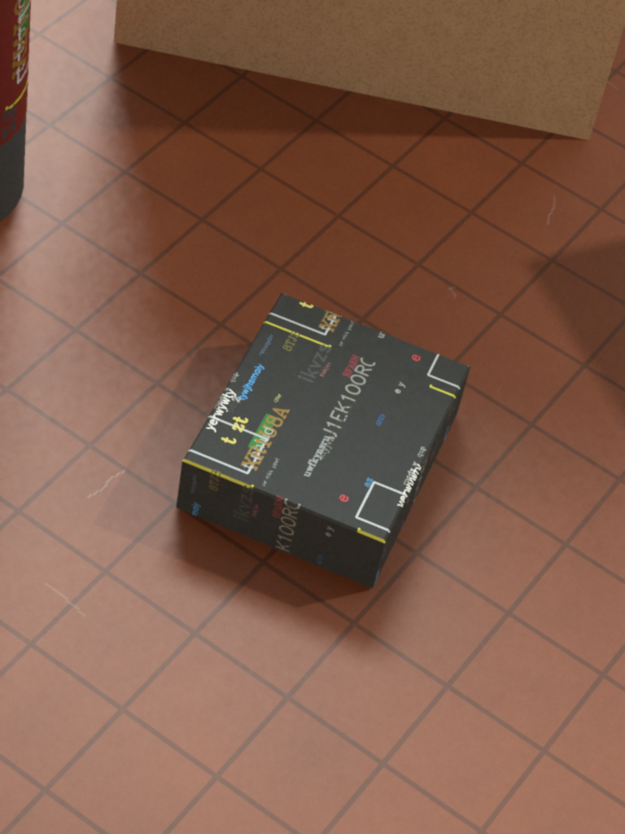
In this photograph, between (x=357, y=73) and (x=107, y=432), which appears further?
(x=357, y=73)

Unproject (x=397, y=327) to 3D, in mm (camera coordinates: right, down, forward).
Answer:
(32, -33, 817)

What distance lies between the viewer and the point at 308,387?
0.757 metres

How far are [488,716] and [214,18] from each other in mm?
323

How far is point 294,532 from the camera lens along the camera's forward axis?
734 millimetres

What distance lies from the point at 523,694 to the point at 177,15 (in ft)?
1.068

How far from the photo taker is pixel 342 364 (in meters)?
0.765

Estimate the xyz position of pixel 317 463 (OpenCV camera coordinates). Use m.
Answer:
(0.002, 0.016, 0.736)

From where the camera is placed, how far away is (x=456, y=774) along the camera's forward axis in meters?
0.698

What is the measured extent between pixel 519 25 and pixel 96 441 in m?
0.245

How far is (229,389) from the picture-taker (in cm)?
75.1

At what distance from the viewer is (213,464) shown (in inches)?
28.73

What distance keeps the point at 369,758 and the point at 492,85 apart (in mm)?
311

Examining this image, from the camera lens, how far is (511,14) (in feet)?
2.802

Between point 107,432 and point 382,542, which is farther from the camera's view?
point 107,432

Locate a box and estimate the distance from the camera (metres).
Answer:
[322, 439], 0.743 metres

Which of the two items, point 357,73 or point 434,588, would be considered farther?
point 357,73

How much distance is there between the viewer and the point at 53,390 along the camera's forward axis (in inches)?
30.57
